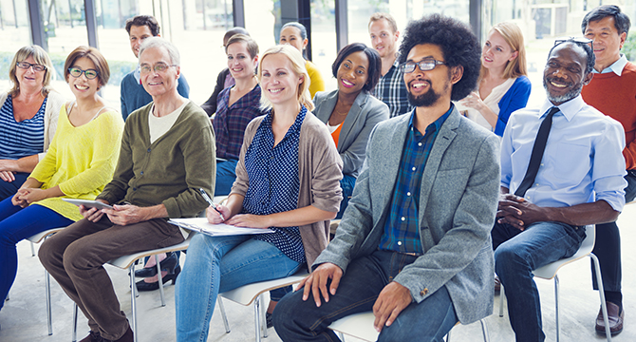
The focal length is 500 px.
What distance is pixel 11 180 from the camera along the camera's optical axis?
10.3 feet

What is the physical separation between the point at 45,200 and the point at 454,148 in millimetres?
2101

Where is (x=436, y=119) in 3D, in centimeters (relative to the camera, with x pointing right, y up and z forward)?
(40, 17, 170)

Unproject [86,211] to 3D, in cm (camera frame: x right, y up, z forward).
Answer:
(-106, -19, 231)

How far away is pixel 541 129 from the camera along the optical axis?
2.18 meters

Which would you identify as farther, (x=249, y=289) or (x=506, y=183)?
(x=506, y=183)

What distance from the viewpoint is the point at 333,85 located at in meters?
4.72

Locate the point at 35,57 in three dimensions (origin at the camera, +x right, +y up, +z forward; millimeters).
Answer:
(-1837, 738, 3279)

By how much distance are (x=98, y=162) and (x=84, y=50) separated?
629 millimetres

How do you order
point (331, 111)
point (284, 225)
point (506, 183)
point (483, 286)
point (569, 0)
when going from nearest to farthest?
point (483, 286) < point (284, 225) < point (506, 183) < point (331, 111) < point (569, 0)

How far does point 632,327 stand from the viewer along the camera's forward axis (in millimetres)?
2387

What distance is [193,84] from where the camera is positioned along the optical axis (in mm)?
5703

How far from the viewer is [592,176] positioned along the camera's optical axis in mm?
2068

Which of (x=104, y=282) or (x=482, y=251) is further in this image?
(x=104, y=282)

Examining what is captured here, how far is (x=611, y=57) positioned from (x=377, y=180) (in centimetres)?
191

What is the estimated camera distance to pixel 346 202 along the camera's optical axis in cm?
261

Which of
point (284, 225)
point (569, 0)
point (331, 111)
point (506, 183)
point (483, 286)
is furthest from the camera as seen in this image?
point (569, 0)

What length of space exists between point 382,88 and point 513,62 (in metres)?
0.80

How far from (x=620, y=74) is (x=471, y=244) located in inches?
73.8

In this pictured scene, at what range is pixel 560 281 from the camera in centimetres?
296

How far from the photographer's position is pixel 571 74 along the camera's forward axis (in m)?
2.14

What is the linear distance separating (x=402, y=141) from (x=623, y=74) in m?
1.81

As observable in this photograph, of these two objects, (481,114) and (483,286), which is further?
(481,114)
